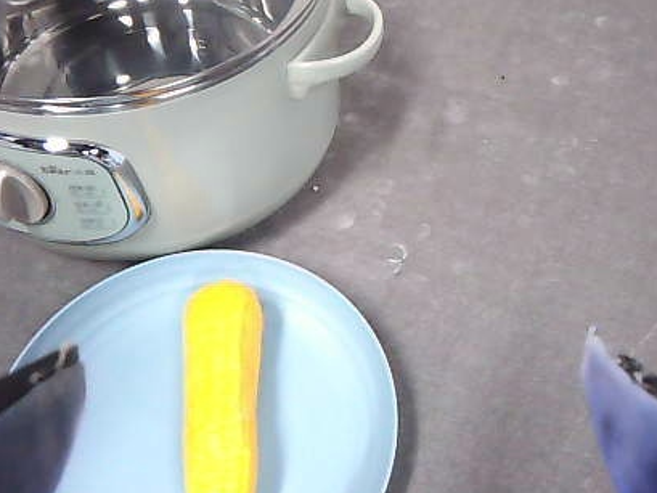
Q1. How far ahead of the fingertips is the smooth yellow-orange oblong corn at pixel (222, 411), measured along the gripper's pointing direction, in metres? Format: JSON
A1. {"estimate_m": 0.169}

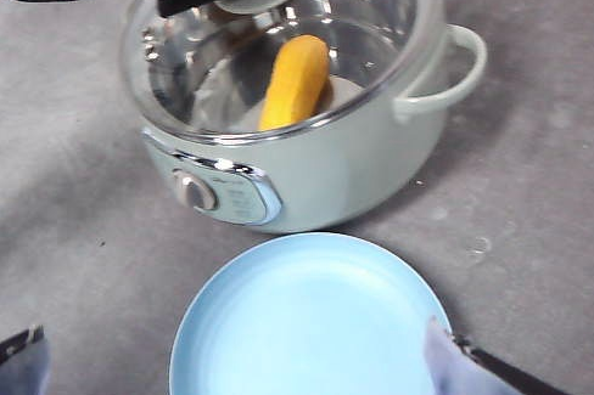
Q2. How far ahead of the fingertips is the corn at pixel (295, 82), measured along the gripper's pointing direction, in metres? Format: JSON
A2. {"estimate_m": 0.324}

